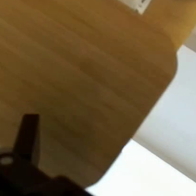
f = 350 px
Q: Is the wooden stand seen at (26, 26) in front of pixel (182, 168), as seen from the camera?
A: yes
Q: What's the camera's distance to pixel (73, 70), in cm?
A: Approximately 16.4 cm.
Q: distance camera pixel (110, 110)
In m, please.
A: 0.163 m from the camera.
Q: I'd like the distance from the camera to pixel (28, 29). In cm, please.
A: Looks like 16.5 cm.
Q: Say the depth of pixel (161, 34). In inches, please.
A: Approximately 6.4 in.
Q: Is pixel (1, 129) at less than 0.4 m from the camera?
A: yes
